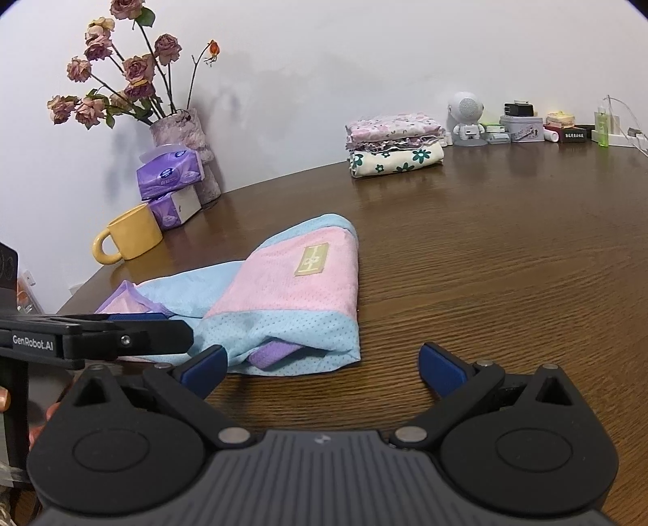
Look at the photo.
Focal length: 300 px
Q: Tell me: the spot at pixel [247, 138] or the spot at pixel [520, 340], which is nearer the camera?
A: The spot at pixel [520, 340].
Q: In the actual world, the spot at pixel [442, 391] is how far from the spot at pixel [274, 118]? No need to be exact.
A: 73 centimetres.
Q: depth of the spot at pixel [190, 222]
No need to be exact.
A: 57 centimetres.
